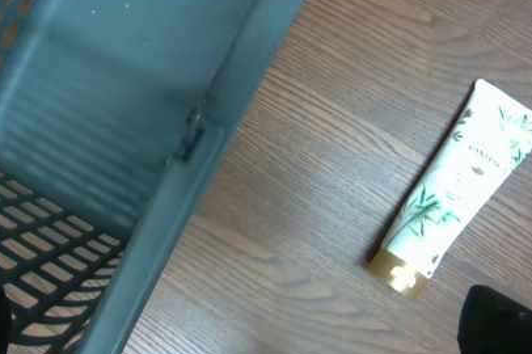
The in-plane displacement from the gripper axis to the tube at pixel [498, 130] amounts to 9.8 inches right and 3.0 inches down.
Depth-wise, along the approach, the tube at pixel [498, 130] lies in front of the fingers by 11.5 inches.
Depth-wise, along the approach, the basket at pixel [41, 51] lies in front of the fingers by 15.6 inches.
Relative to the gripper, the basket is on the left.
